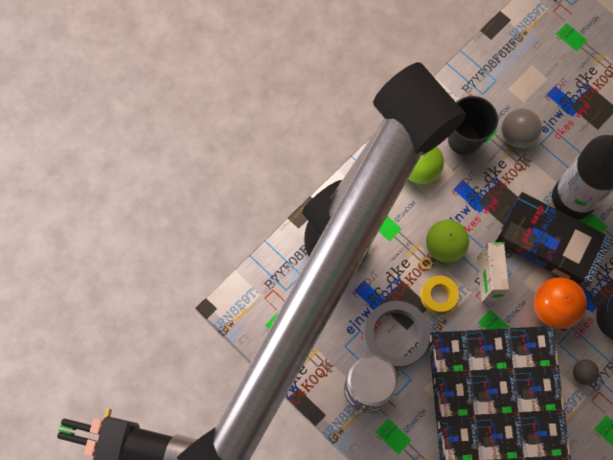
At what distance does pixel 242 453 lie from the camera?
1320mm

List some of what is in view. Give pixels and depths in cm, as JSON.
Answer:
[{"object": "cup", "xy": [473, 125], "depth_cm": 166.4}, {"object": "box", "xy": [554, 240], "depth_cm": 158.3}]

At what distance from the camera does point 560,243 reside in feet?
5.188

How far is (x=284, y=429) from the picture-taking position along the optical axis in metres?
2.374

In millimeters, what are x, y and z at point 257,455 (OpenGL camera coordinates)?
(-118, -541, -2355)

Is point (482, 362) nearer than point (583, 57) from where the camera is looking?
Yes

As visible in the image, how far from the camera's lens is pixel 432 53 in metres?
2.668

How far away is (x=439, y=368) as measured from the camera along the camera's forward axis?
4.944ft

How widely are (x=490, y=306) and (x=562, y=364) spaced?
0.476 feet

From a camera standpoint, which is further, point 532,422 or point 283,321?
point 532,422

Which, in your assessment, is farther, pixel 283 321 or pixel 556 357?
pixel 556 357

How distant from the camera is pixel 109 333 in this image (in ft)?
7.984

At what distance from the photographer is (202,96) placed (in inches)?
103.12

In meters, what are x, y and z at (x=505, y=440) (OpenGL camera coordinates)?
(0.299, -0.317, -1.478)

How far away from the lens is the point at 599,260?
1.575 meters

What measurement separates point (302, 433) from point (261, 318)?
87.0 centimetres

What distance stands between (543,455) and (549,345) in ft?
0.551

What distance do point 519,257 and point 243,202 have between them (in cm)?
106.1
